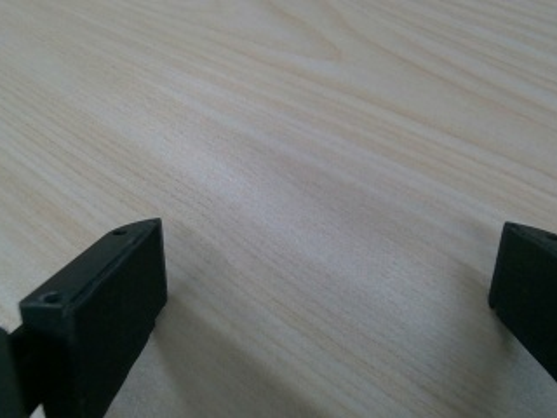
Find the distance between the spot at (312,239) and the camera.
0.110 meters

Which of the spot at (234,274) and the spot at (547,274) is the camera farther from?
the spot at (234,274)

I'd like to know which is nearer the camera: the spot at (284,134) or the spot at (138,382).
the spot at (138,382)

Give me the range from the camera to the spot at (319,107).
0.133 meters

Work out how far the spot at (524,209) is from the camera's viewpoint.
0.112 meters

